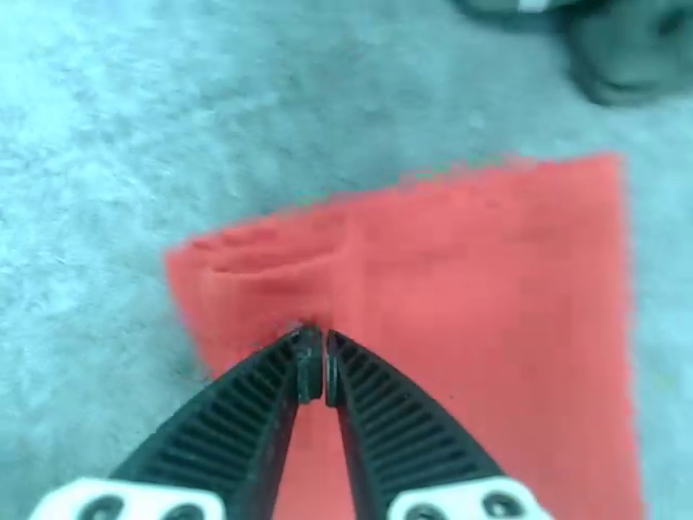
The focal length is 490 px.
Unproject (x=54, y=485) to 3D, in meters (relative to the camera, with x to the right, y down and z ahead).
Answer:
(-0.111, 0.082, 0.178)

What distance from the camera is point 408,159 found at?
0.578 ft

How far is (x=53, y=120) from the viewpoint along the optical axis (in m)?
0.16

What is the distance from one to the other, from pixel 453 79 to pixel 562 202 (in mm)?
58

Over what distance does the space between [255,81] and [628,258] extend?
0.509ft

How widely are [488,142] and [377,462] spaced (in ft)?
0.42

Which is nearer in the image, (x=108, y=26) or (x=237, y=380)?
(x=237, y=380)

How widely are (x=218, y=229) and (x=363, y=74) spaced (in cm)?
7.4

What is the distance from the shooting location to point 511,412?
181 millimetres

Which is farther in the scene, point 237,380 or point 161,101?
point 161,101

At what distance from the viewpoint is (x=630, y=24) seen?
15.7cm

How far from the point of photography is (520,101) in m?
0.18

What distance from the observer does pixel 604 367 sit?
0.18m

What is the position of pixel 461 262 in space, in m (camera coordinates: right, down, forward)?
(0.036, 0.001, 0.170)

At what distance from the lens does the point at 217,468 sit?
82 millimetres

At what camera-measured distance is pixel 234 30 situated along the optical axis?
16.3 cm

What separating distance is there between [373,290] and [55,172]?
11.3cm

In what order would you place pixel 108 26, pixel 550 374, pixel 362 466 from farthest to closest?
pixel 550 374
pixel 108 26
pixel 362 466

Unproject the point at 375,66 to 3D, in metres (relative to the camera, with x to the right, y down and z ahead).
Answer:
(0.006, -0.067, 0.170)

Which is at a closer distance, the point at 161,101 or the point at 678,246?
the point at 161,101

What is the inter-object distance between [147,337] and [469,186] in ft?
0.41

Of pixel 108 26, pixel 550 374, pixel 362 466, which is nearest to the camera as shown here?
pixel 362 466

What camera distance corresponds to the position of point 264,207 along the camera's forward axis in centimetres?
17.2
